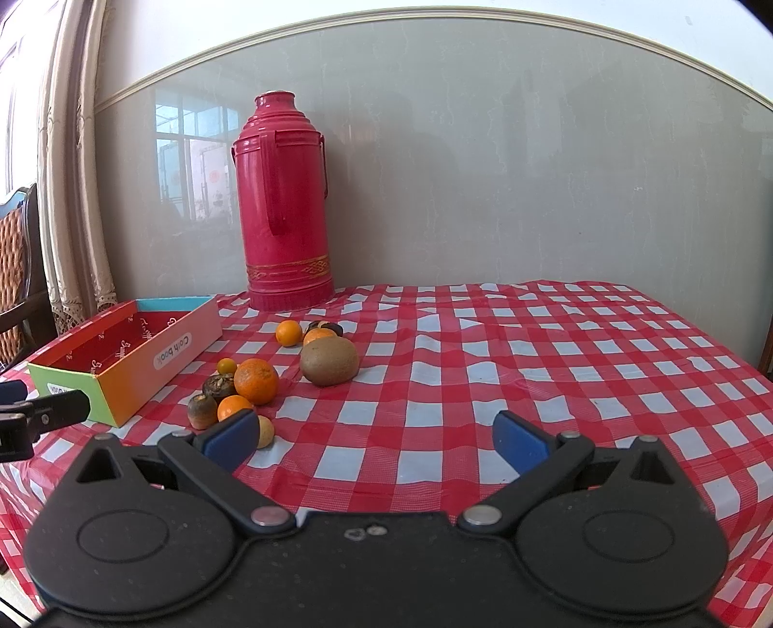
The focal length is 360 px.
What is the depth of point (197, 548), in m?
0.044
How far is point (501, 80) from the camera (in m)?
0.523
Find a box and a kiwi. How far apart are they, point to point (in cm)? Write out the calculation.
Box: pixel (170, 330), depth ≈ 36.2 cm
Kiwi: pixel (328, 361), depth ≈ 33.5 cm
Offset across the image ≈ 19.3 cm
Depth offset = 36.2 - 33.5 = 2.7 cm
Distance = √(offset across the image² + depth offset²) = √(19.3² + 2.7²) = 19.5 cm
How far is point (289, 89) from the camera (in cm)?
57.8
